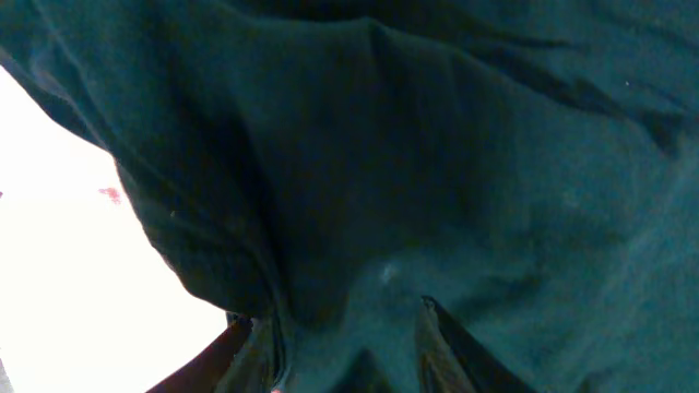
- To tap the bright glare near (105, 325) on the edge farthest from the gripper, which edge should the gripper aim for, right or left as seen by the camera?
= left
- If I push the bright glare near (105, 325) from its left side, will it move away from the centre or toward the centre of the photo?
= toward the centre
